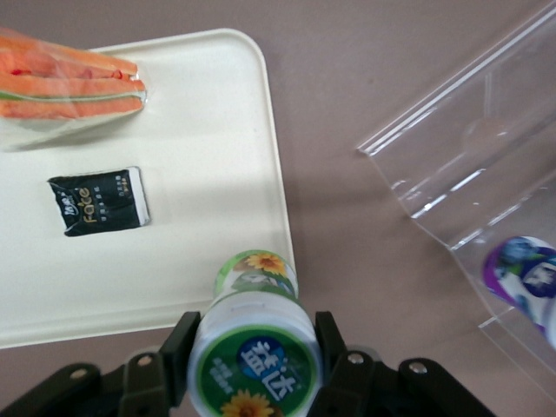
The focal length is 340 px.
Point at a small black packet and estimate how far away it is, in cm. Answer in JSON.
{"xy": [98, 213], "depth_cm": 29.4}
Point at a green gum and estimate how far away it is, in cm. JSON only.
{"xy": [254, 348], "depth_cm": 12.5}
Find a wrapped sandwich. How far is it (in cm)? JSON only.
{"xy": [70, 85], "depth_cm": 23.6}
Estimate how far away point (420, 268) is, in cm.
34.1
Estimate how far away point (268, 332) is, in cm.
12.5
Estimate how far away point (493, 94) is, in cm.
30.2
